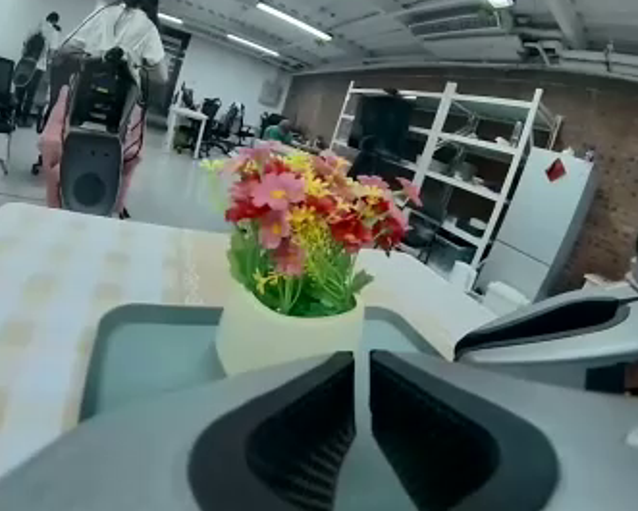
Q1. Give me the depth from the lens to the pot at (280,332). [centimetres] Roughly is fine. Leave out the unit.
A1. 20

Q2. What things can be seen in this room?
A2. Potted flowers, tray, table, shelves, fridge-like cabinet, chairs, people, gripper

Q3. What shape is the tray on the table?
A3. The tray is a rectangle with rounded corners.

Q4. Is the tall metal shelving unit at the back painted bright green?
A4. No, the shelving unit at the back is white.

